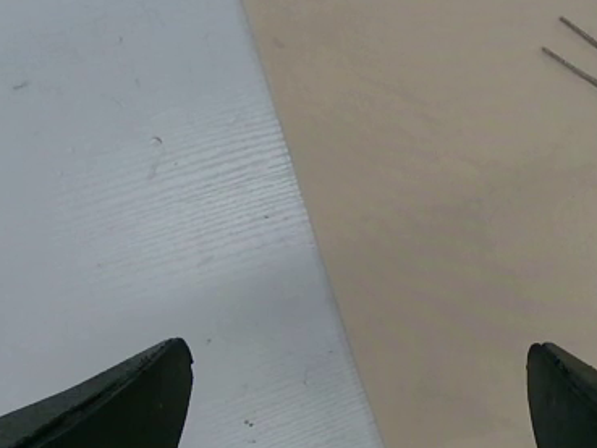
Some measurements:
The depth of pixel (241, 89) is 353 mm.
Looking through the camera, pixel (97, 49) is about 354 mm away.
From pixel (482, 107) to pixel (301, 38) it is 106 mm.
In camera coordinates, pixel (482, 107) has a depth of 352 mm.
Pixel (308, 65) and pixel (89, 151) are 124 mm apart.
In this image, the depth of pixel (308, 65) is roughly 352 mm.
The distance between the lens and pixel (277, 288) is 353 mm.
